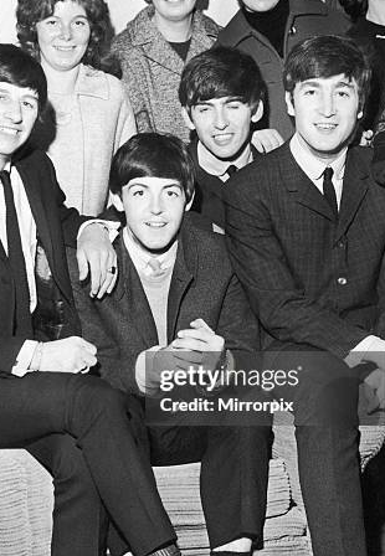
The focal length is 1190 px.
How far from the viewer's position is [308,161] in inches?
125

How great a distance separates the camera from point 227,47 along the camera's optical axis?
355 centimetres

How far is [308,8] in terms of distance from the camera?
3808mm

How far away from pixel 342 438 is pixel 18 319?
83 cm

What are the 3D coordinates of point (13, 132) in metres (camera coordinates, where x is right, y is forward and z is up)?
(-0.44, 2.91, 0.36)

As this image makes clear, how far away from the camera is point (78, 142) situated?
3.61 metres

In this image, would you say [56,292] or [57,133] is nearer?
[56,292]

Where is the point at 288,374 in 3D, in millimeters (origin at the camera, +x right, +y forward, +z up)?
(247, 3054, -247)

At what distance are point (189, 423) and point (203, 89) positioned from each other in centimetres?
101

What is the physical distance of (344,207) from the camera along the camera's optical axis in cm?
316

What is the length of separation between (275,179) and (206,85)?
42cm

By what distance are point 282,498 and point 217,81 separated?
1209 millimetres

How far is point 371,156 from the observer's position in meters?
3.25

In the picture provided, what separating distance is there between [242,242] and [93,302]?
43cm

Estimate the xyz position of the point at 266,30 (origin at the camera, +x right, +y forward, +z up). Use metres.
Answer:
(0.24, 3.83, 0.80)

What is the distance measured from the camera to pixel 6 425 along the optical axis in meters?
2.73

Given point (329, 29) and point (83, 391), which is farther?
point (329, 29)

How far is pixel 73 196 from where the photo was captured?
3.63m

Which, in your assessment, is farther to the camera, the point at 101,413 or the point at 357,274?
the point at 357,274

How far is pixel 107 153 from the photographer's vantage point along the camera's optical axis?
3663mm

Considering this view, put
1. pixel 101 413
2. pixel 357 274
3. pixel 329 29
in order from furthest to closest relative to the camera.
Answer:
pixel 329 29, pixel 357 274, pixel 101 413

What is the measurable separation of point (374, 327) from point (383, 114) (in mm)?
642

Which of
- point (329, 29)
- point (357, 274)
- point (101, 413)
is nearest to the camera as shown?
point (101, 413)
